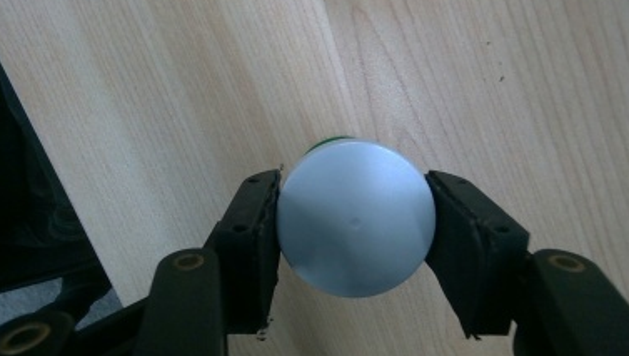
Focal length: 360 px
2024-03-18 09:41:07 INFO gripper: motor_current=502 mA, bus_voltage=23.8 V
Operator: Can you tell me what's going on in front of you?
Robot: I'm looking down at a light tabletop, with my two black fingers on either side of an object with a round, pale grey top. A bit of green shows behind its upper edge. Past the table's edge on the left there is something dark and a patch of grey floor.
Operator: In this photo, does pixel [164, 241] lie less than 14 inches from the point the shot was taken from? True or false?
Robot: True
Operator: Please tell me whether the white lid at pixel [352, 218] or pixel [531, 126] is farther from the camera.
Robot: Pixel [531, 126]
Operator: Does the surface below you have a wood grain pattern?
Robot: Yes, the surface has a light wood grain pattern.
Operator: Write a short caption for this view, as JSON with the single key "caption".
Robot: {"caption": "Black gripper fingers on either side of a round, pale-topped object above a table"}
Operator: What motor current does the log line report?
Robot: The log line reports a motor current of 502 mA.
